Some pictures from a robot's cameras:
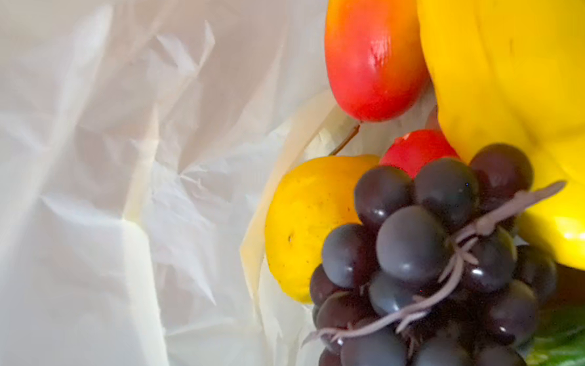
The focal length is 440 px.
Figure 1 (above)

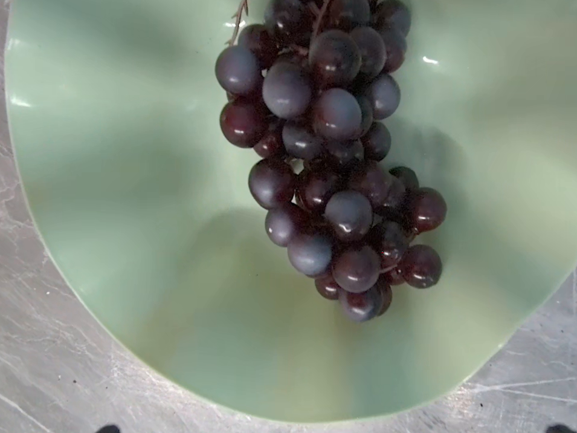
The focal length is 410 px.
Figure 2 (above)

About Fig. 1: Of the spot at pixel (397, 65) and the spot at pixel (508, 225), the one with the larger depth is the spot at pixel (397, 65).
